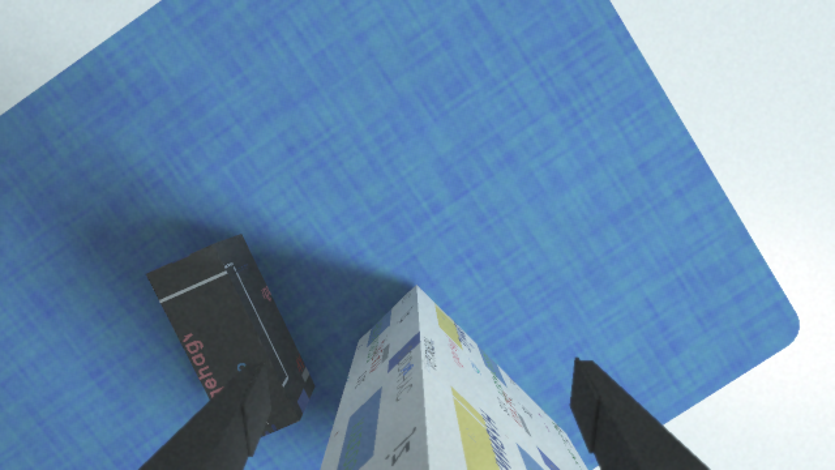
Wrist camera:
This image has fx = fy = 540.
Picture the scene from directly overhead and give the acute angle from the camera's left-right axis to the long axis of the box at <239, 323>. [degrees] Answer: 66
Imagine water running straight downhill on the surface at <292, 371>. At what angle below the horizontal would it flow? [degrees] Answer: 90
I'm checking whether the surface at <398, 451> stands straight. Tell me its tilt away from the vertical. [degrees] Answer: 0
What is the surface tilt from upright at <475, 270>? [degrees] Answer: 90
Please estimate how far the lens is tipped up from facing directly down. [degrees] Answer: 7
